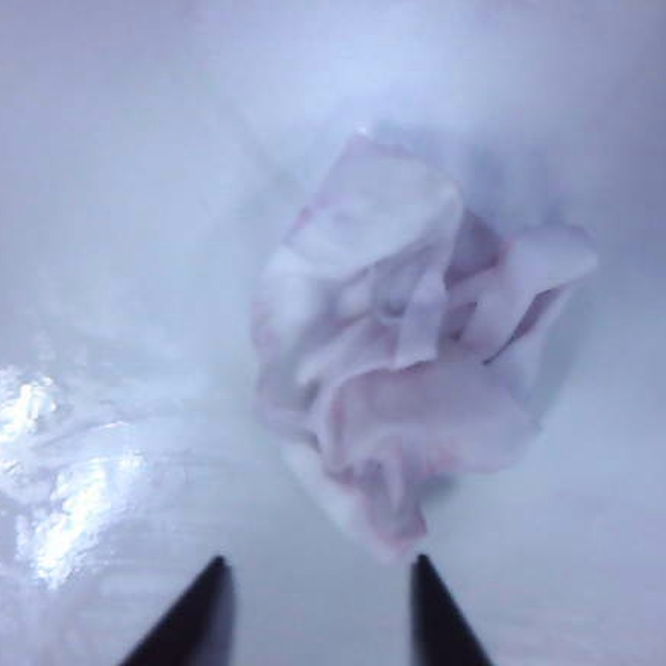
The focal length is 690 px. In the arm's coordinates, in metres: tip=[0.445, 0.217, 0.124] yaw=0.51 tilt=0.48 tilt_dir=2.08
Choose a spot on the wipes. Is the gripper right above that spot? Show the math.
Wipes: pixel (401, 376)
Going straight down, the gripper lands at: (357, 414)
Gap right in the picture ≈ 0.011 m
Gap up in the picture ≈ 0.011 m
Picture right, in the arm's axes = (cos(yaw), sin(yaw)) = (cos(0.51), sin(0.51)) = (0.873, 0.488)
Picture up, in the arm's axes = (-sin(yaw), cos(yaw)) = (-0.488, 0.873)
Move = gap right · picture right + gap up · picture up = 0.011 · (0.873, 0.488) + 0.011 · (-0.488, 0.873) = (0.004, 0.015) m
New position = tip + move = (0.445, 0.217) + (0.004, 0.015) = (0.449, 0.232) m
Length of the move = √(0.004² + 0.015²) = 0.016 m
Lined up (within 0.02 m)? 0.016 < 0.02, so yes
